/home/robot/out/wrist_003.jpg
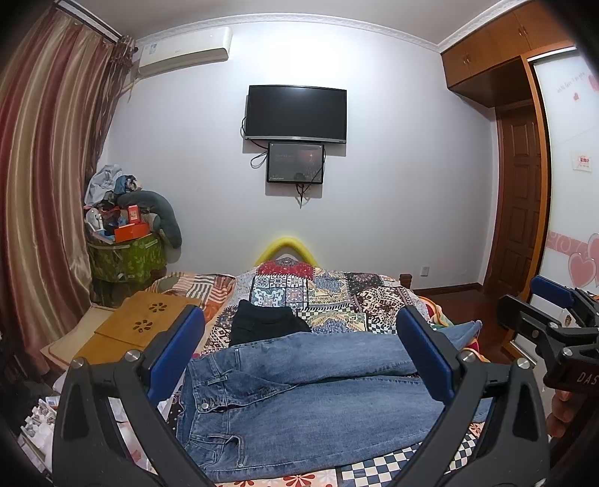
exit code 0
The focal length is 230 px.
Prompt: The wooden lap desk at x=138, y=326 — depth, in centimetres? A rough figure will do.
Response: 61 cm

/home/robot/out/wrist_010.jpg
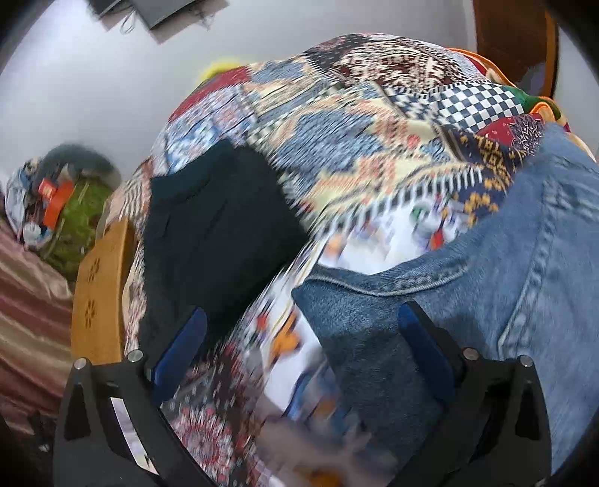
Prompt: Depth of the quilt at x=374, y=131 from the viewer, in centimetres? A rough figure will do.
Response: 20 cm

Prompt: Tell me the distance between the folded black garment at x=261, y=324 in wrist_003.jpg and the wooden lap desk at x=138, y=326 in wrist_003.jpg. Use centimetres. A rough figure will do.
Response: 44 cm

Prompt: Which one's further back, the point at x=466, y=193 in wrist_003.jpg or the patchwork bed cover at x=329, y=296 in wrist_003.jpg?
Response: the point at x=466, y=193 in wrist_003.jpg

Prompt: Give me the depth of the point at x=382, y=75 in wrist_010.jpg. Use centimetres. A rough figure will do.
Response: 30 cm

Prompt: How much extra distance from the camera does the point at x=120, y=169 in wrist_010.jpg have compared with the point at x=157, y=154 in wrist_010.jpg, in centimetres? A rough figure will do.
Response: 63 cm

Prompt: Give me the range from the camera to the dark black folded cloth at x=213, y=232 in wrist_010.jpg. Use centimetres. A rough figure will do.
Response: 22 cm

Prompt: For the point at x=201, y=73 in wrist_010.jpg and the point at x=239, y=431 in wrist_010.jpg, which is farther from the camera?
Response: the point at x=201, y=73 in wrist_010.jpg

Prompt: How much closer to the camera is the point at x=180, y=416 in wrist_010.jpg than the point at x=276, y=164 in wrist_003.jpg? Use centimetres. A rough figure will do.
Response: 134 cm

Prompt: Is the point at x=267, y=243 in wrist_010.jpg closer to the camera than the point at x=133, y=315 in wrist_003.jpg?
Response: yes

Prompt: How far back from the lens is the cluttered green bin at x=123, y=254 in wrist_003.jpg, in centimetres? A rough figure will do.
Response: 118 cm

